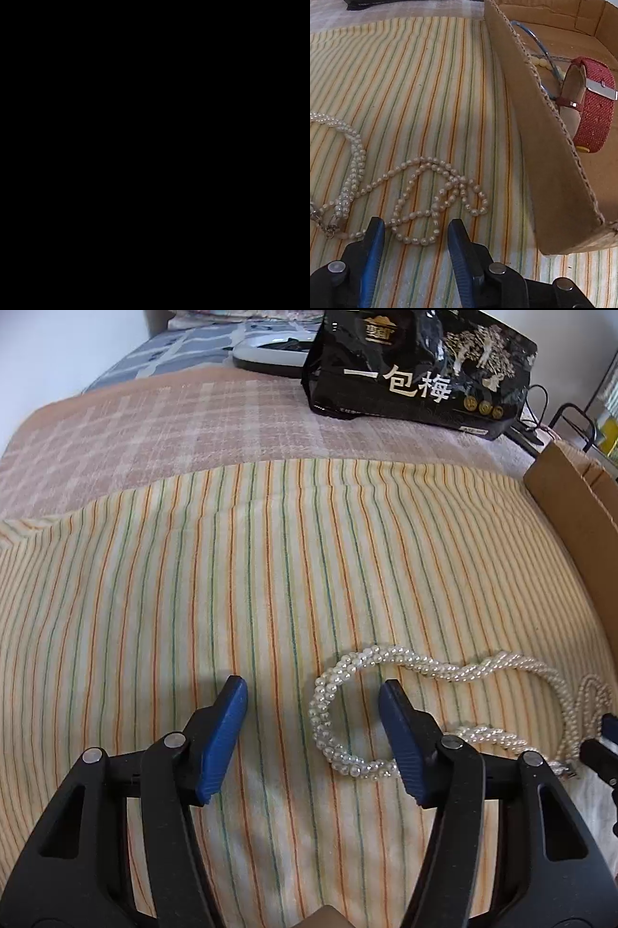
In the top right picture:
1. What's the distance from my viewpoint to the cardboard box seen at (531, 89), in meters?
0.109 meters
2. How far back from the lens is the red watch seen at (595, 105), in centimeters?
10.1 centimeters
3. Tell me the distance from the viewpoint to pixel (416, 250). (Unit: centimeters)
11.5 centimeters
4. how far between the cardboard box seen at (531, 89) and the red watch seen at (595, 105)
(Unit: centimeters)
3.5 centimeters
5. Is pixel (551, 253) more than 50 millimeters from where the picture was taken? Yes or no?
Yes
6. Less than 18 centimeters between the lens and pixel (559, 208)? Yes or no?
Yes
